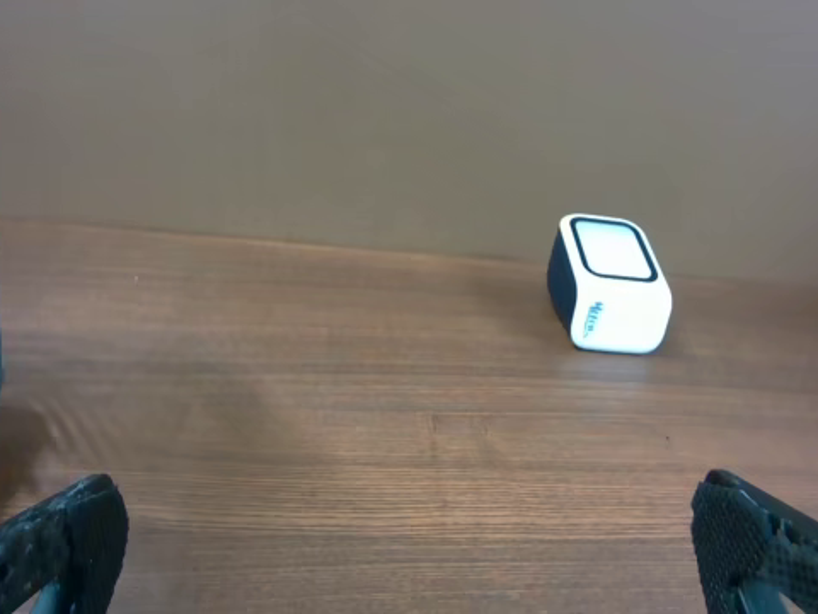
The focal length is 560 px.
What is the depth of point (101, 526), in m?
0.086
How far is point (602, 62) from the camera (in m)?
0.558
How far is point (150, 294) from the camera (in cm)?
49.0
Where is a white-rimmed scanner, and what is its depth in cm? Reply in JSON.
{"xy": [605, 278], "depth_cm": 48.7}
